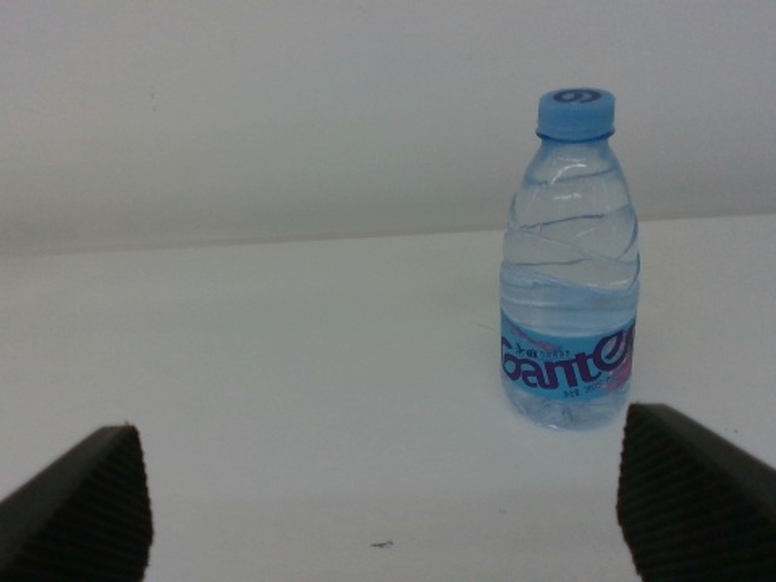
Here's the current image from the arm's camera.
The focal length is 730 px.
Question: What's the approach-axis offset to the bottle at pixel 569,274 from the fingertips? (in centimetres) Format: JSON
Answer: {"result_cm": 21.1}

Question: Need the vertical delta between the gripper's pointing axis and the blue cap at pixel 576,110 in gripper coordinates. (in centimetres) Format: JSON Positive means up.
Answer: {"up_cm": 3.8}

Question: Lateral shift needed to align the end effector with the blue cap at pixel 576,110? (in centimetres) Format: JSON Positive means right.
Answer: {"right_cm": 8.4}

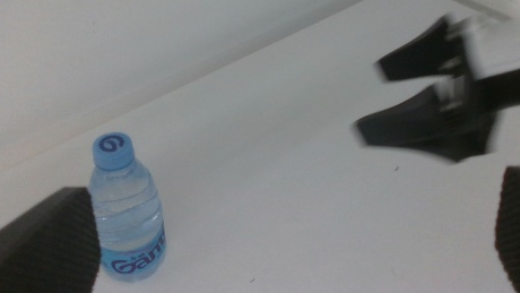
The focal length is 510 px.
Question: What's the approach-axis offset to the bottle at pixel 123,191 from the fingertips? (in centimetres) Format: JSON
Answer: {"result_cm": 27.0}

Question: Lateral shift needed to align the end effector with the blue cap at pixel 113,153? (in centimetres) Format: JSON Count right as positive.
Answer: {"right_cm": -13.4}

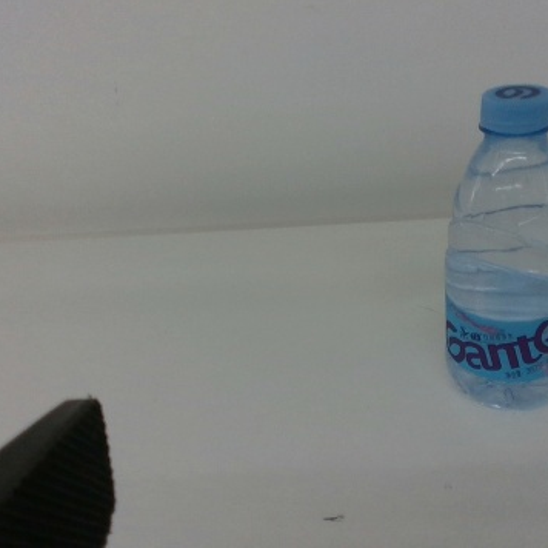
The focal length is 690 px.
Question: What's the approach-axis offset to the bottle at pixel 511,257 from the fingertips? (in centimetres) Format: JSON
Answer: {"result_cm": 21.1}

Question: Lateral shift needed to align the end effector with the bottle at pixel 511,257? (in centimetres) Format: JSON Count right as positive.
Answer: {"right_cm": 8.9}

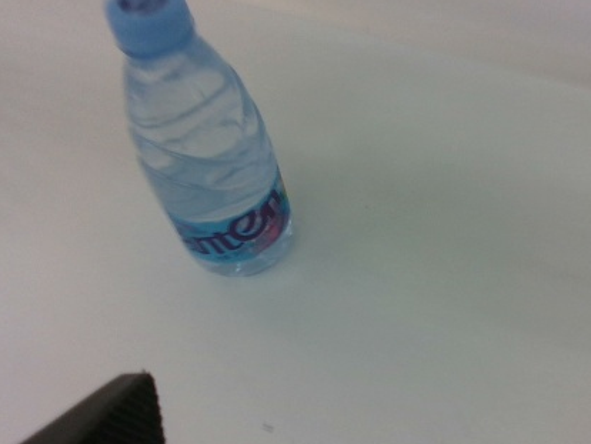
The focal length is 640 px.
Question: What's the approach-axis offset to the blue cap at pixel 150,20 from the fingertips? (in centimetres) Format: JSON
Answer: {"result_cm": 17.4}

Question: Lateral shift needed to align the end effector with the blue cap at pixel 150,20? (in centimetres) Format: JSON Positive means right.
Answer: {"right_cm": -9.6}

